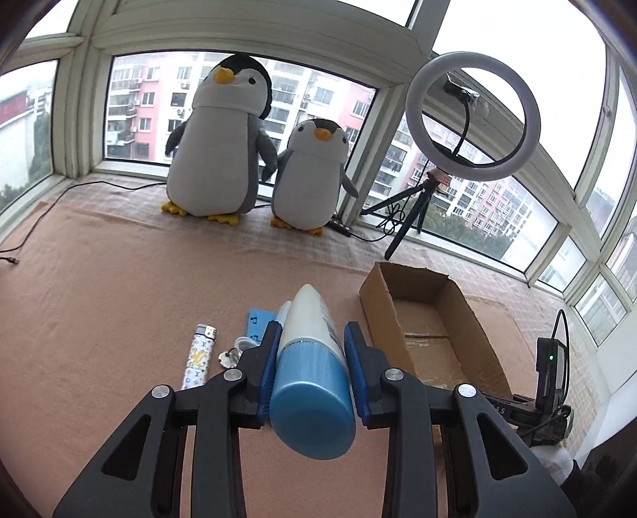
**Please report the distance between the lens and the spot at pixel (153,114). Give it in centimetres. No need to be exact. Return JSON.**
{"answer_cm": 39}

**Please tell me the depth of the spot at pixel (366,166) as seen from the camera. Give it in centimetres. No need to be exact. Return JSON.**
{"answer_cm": 46}

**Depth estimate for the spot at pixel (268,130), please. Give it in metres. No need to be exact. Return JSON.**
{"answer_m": 0.44}

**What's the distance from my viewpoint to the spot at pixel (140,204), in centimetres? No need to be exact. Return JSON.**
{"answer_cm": 37}

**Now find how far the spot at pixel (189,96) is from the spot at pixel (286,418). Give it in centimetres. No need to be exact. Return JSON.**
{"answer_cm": 57}

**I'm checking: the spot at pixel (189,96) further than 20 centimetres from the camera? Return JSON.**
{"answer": true}

